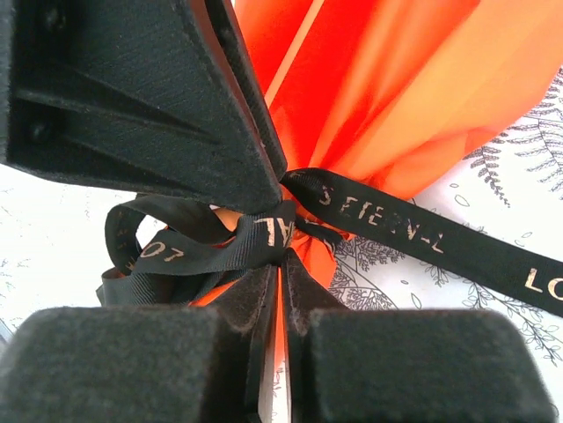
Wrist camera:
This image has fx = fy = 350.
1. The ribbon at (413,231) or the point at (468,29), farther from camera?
ribbon at (413,231)
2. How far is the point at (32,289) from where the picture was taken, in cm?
28.5
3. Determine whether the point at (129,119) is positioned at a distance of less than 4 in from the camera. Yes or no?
Yes.
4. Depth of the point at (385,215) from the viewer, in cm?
16.6
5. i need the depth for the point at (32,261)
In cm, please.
29.1
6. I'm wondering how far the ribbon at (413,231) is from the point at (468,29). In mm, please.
90
